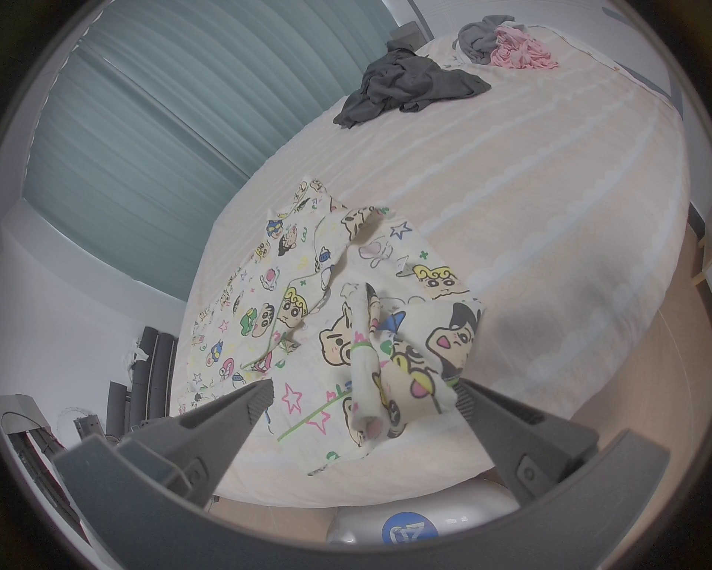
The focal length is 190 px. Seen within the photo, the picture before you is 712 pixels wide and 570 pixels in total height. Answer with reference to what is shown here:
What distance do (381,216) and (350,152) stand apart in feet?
0.816

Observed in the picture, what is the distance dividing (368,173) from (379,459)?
0.354 metres

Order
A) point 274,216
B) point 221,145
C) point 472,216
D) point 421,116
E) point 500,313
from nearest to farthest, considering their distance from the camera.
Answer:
point 500,313 < point 472,216 < point 421,116 < point 274,216 < point 221,145

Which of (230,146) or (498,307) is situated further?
(230,146)

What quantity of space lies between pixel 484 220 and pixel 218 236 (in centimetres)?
103.7

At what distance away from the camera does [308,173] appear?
1.444ft

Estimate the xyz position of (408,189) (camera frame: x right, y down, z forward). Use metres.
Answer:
(0.065, -0.117, 0.216)

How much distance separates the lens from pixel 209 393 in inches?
8.86

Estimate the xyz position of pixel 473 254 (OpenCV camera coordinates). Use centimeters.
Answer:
(9.8, -2.6, 14.3)

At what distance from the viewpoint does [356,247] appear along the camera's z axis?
21.3cm

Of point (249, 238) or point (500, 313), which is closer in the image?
point (500, 313)

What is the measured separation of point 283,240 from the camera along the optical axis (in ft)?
1.064

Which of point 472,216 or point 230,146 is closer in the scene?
point 472,216

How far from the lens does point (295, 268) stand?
0.270 m

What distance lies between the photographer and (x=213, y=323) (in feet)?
1.260

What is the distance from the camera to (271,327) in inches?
9.30

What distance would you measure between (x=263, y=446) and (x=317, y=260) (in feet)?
0.765

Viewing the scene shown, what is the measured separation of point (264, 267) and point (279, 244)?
2.01 inches

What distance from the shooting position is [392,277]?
17.4 centimetres

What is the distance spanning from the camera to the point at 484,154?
0.173 meters

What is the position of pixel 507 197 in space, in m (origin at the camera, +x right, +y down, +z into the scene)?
(0.143, -0.083, 0.142)

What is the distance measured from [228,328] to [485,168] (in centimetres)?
47.2

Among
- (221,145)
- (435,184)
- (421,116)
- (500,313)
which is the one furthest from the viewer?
(221,145)
